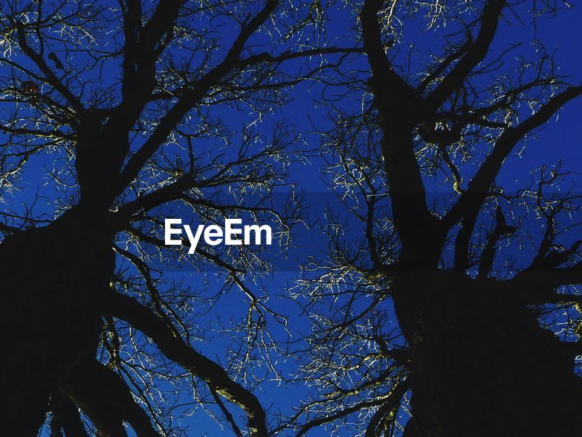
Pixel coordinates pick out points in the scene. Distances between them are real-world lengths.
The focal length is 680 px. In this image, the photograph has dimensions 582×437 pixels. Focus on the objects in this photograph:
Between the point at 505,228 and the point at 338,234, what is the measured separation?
161 centimetres

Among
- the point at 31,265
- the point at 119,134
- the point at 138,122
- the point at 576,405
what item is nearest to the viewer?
the point at 576,405

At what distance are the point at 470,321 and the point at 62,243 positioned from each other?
2.36 m

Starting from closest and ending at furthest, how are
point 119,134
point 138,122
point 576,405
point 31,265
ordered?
point 576,405 → point 31,265 → point 119,134 → point 138,122

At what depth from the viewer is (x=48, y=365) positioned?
3.28 m

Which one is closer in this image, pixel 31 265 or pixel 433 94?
pixel 31 265

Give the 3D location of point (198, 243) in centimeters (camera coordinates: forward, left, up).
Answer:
(667, 90, -24)

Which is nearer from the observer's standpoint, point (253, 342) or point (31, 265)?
point (31, 265)

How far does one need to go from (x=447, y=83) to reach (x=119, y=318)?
3.27 m

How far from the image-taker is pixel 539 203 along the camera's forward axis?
16.1 ft

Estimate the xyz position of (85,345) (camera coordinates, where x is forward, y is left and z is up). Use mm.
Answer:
(3680, 1118, -686)

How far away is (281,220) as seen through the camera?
266 inches

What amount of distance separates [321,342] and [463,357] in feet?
7.74

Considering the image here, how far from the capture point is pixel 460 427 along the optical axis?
10.3 ft

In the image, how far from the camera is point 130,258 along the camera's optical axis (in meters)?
6.28

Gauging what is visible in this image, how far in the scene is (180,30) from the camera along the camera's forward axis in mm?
6615

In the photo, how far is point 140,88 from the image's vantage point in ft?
17.6

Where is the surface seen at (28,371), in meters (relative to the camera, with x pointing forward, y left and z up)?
(3.12, 1.21, -0.71)

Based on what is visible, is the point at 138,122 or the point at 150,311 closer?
the point at 150,311

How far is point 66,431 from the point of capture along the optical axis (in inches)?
217

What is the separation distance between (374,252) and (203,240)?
8.02 feet

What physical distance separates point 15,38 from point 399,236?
394 centimetres

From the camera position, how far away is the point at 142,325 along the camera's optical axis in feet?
16.5
